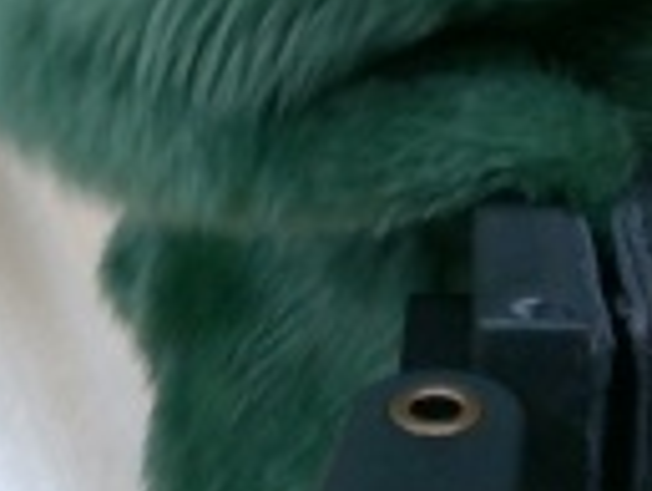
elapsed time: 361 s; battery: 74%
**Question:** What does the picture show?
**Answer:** It shows a close-up of something green and furry beside dark gripper parts, against a pale background.

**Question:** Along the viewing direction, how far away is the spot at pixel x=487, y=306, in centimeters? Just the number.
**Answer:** 7.5

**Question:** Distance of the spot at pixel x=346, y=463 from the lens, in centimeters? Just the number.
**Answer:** 6.5

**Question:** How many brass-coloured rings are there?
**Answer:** One.

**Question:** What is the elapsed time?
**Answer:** 361 s

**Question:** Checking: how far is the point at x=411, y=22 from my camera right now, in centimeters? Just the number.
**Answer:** 8.5

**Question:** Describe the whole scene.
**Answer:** Green, furry material fills much of the view, with folds running across it. Dark gripper parts sit at the lower right, one with a brass-coloured ring around a hole. A pale, blurry surface shows on the left.

